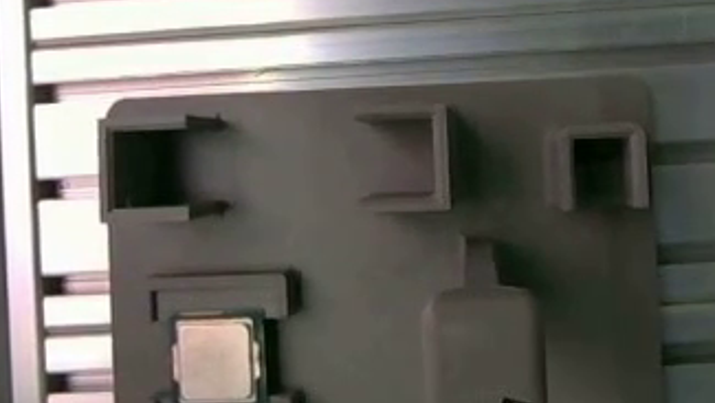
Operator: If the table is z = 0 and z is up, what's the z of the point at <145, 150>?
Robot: 22 millimetres
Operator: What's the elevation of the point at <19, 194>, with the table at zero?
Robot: 0 millimetres
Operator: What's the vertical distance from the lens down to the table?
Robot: 355 millimetres
